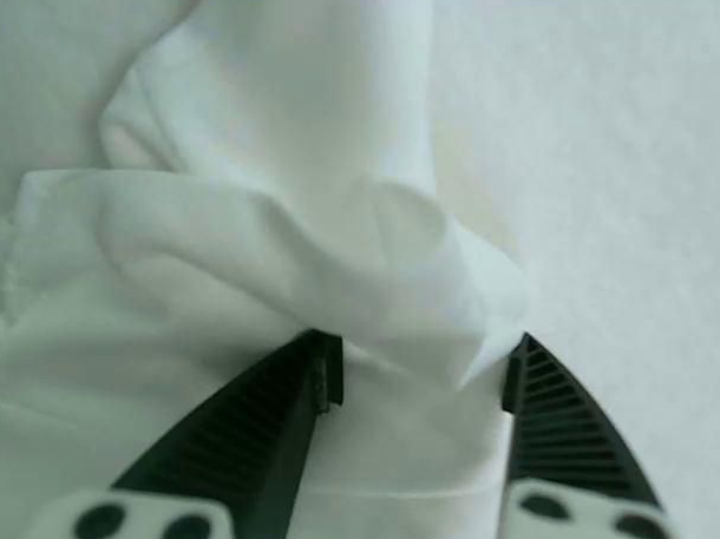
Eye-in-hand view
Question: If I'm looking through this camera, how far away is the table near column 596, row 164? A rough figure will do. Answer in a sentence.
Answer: The distance from the camera to the table near column 596, row 164 is 4 inches.

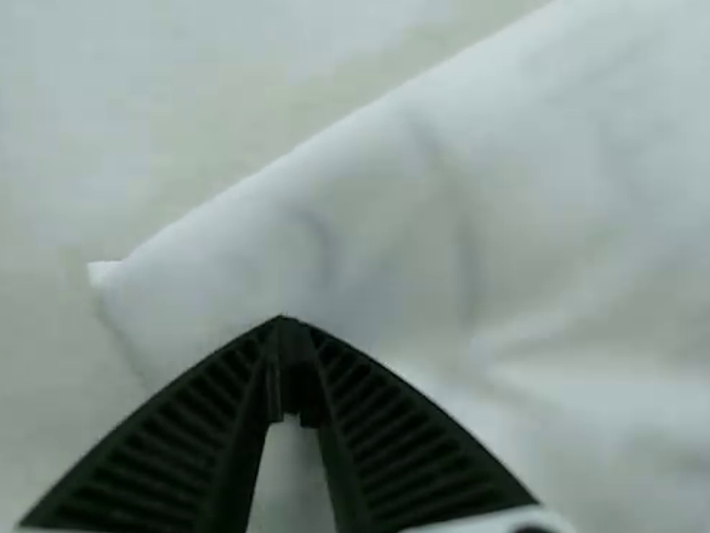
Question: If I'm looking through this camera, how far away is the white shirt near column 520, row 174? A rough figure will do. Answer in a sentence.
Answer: The distance from the camera to the white shirt near column 520, row 174 is 6 inches.

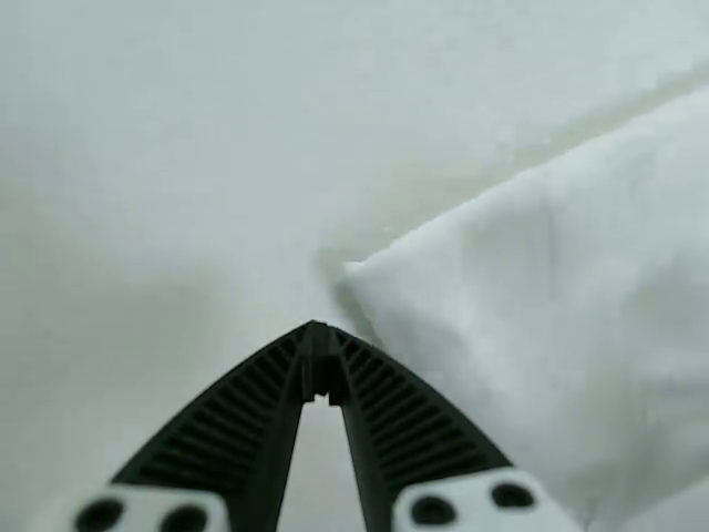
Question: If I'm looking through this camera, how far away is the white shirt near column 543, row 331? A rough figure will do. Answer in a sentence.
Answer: The distance from the camera to the white shirt near column 543, row 331 is 8 inches.

